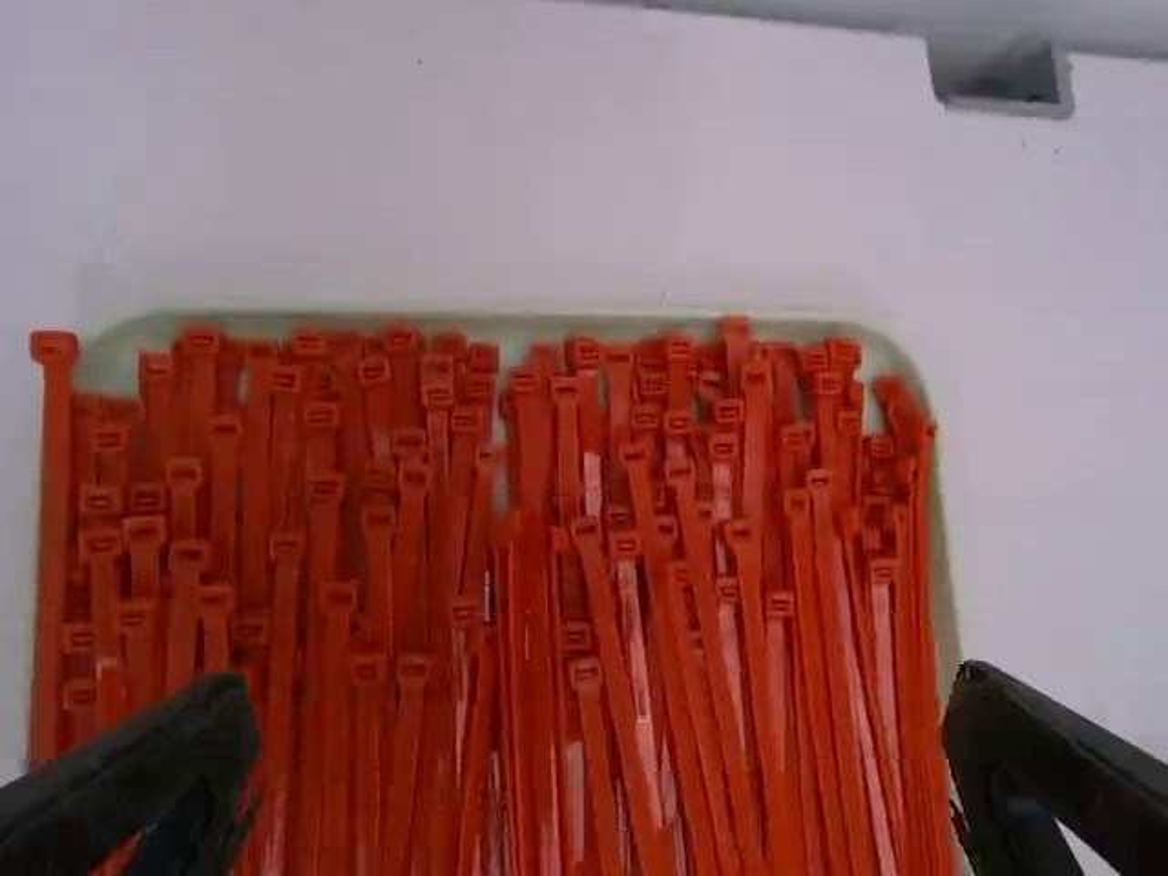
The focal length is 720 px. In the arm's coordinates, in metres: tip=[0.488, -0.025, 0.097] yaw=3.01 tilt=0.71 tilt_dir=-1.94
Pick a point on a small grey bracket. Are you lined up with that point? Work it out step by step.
Small grey bracket: at (997, 73)
Spot straight below the gripper: (525, 654)
Offset right in the image ~ 0.197 m
Offset up in the image ~ 0.232 m
Image right, in the arm's axes = (cos(yaw), sin(yaw)) = (cos(3.01), sin(3.01)) = (-0.991, 0.131)
Image up, in the arm's axes = (-sin(yaw), cos(yaw)) = (-0.131, -0.991)
Move = offset right * image right + offset up * image up = 0.197 * (-0.991, 0.131) + 0.232 * (-0.131, -0.991) = (-0.226, -0.204) m
Goal = tip + move = (0.488, -0.025) + (-0.226, -0.204) = (0.262, -0.229) m
Distance to move = sqrt((-0.226)**2 + (-0.204)**2) = 0.304 m
Lined up (within 0.02 m)? 0.304 >= 0.02, so no
